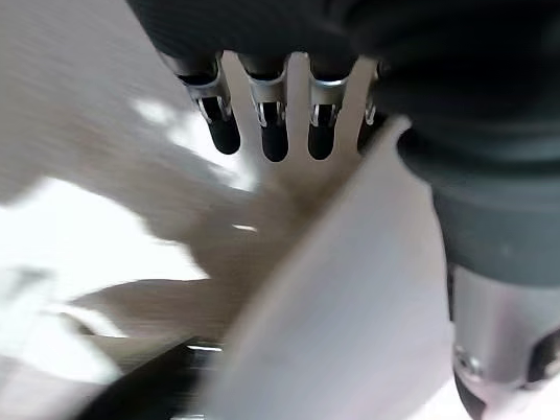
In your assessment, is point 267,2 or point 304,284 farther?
point 304,284

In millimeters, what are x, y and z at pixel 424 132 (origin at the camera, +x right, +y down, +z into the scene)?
(27, -15, 64)

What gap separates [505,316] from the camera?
7.6 cm

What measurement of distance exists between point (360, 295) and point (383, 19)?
129 mm

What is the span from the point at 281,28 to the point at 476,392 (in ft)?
0.376

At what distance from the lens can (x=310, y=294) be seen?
169 millimetres

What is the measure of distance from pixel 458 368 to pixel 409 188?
83 mm

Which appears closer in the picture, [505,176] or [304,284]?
[505,176]

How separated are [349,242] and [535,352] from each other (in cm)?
9.2

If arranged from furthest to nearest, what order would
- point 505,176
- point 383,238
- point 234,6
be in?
point 383,238 → point 234,6 → point 505,176

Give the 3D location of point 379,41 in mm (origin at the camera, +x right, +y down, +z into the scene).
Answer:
(19, -32, 67)

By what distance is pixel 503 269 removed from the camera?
6.9 cm

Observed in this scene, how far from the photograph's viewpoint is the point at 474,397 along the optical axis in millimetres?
98

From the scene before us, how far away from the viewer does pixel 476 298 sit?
0.078 meters

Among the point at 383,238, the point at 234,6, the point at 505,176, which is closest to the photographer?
the point at 505,176

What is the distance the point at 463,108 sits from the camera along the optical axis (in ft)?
0.180

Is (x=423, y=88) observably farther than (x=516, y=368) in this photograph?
No

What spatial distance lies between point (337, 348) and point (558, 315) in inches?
4.39

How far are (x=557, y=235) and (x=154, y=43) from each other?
0.112 m

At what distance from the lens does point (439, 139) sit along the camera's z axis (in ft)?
0.203

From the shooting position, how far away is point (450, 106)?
0.057 metres

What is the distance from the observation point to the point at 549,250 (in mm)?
62

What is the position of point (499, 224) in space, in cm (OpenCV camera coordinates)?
(4.2, 0.3, 6.3)
